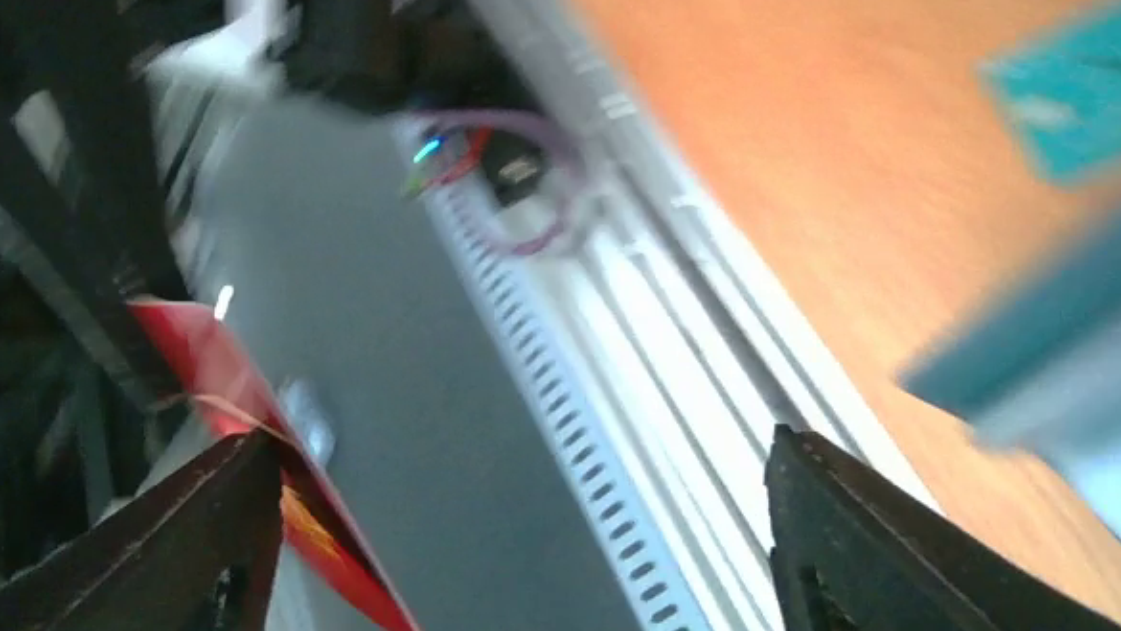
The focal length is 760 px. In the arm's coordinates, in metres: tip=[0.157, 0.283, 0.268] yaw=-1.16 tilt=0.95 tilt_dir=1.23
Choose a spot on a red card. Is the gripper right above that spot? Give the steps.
Red card: pixel (194, 342)
Spot straight below the gripper: (991, 376)
Gap right in the image ≈ -0.039 m
Gap up in the image ≈ 0.015 m
Image right, in the arm's axes = (cos(yaw), sin(yaw)) = (cos(-1.16), sin(-1.16)) = (0.399, -0.917)
Image up, in the arm's axes = (-sin(yaw), cos(yaw)) = (0.917, 0.399)
Move = gap right * image right + gap up * image up = -0.039 * (0.399, -0.917) + 0.015 * (0.917, 0.399) = (-0.002, 0.042) m
Target = tip + move = (0.157, 0.283) + (-0.002, 0.042) = (0.155, 0.325) m
Distance to move = sqrt((-0.002)^2 + 0.042^2) = 0.042 m
Lined up (within 0.02 m)? 0.042 >= 0.02, so no
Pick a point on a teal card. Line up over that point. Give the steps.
Teal card: pixel (1064, 89)
Spot straight below the gripper: (991, 376)
Gap right in the image ≈ 0.018 m
Gap up in the image ≈ 0.100 m
Image right, in the arm's axes = (cos(yaw), sin(yaw)) = (cos(-1.16), sin(-1.16)) = (0.399, -0.917)
Image up, in the arm's axes = (-sin(yaw), cos(yaw)) = (0.917, 0.399)
Move = gap right * image right + gap up * image up = 0.018 * (0.399, -0.917) + 0.100 * (0.917, 0.399) = (0.099, 0.023) m
Target = tip + move = (0.157, 0.283) + (0.099, 0.023) = (0.256, 0.306) m
Distance to move = sqrt(0.099^2 + 0.023^2) = 0.102 m
Lined up to begin with (within 0.02 m)? 0.102 >= 0.02, so no
